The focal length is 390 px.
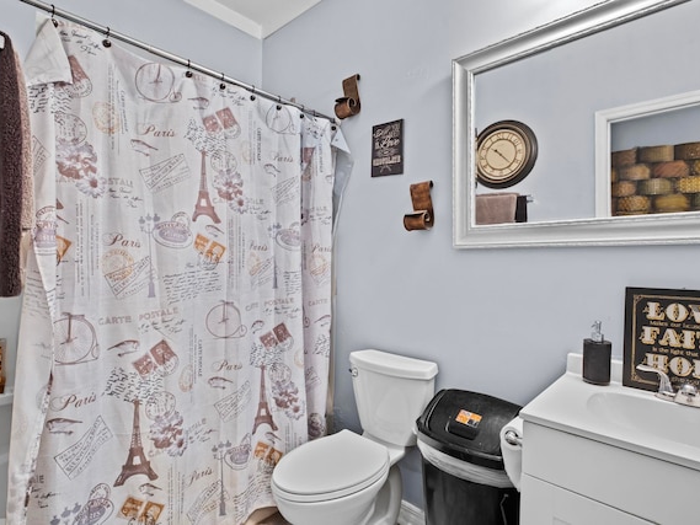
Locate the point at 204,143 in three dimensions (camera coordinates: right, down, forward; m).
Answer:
(-0.59, -0.49, 1.59)

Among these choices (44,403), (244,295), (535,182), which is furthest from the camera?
(244,295)

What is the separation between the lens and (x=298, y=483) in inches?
55.0

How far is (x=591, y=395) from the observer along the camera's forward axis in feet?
3.69

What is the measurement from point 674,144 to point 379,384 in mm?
1331

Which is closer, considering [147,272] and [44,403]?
[44,403]

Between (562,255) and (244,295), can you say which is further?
(244,295)

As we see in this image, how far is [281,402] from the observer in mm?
1864

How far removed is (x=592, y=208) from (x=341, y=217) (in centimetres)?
117

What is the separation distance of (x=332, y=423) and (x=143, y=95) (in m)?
1.77

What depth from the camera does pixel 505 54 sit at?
146cm

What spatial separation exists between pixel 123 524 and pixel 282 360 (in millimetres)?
822

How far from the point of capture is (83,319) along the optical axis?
1297 mm

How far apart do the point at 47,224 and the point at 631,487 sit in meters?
1.65

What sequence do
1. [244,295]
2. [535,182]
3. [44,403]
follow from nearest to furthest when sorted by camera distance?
[44,403], [535,182], [244,295]

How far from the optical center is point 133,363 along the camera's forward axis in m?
1.41

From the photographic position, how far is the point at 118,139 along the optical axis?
1375 mm

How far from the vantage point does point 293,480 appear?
1.42 metres

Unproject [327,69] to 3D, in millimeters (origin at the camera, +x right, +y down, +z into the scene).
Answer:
(-122, -1066, 2158)

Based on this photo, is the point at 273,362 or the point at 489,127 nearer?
the point at 489,127

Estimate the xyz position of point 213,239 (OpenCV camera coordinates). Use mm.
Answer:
(-566, -97, 1621)

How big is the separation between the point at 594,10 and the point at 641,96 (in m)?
0.33

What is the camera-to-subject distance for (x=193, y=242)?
1.56 meters
